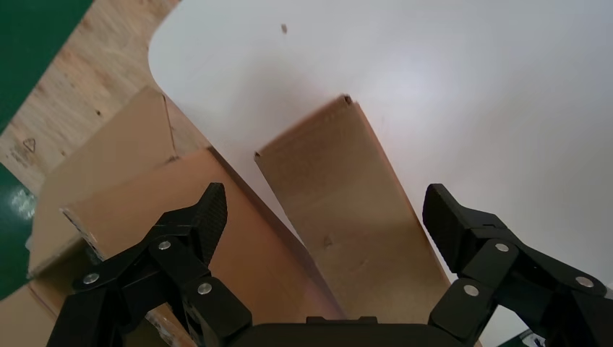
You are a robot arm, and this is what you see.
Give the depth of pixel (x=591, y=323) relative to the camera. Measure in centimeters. Around 7.6 cm
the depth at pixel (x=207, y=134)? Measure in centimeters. Around 40.9 cm
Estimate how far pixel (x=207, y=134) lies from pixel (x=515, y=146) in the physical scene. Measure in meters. Around 0.375 m
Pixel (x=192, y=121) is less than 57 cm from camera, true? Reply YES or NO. YES
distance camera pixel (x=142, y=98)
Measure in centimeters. Around 44.4 cm
